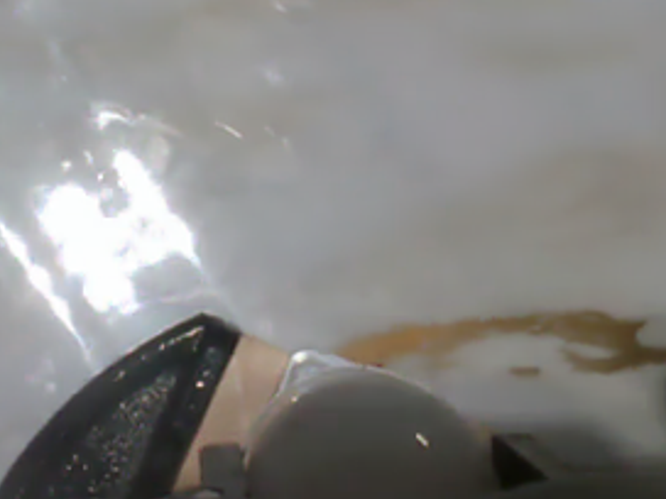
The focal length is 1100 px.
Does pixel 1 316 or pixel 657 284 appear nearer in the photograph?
pixel 1 316

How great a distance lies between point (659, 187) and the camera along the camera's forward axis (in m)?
0.334

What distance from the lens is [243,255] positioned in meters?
0.318

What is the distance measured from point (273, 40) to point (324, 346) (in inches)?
3.55

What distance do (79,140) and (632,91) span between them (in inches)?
6.34

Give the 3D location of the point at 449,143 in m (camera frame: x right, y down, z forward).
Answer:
(0.033, -0.031, 0.328)

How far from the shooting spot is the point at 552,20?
334mm

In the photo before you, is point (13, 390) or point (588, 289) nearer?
point (13, 390)

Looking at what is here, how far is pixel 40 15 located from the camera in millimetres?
316

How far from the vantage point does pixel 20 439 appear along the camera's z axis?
1.003ft

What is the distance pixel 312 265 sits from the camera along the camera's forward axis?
0.320 m

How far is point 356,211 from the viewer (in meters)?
0.323

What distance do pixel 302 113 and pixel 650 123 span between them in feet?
0.328

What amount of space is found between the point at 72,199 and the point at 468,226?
0.115 meters

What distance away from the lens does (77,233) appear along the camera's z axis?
0.312 metres

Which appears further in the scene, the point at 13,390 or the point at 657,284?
the point at 657,284

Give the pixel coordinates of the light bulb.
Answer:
(361, 451)

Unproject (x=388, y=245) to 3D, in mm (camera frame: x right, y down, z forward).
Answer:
(16, -1, 324)
